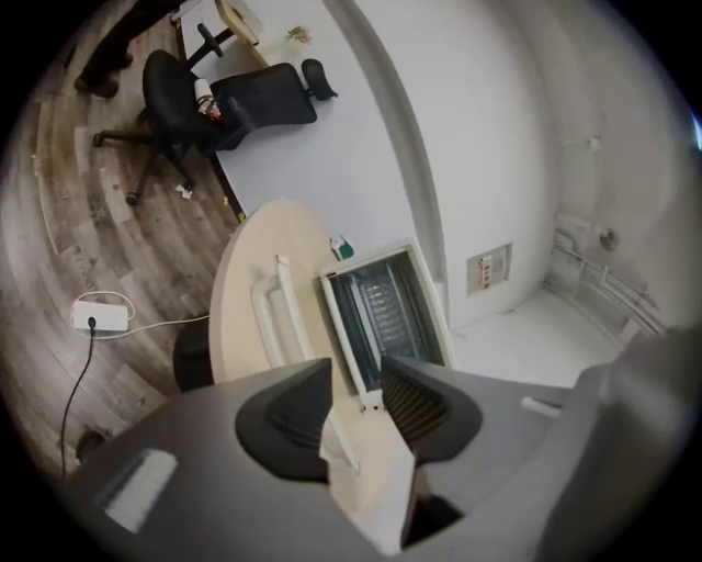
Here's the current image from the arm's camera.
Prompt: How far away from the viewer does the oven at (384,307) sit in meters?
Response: 0.603 m.

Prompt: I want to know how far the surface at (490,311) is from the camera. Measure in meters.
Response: 1.561 m.

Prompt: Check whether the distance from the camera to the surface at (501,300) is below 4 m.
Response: Yes.

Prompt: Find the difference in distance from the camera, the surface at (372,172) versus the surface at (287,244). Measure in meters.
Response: 0.669 m.

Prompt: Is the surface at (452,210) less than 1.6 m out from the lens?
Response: Yes.

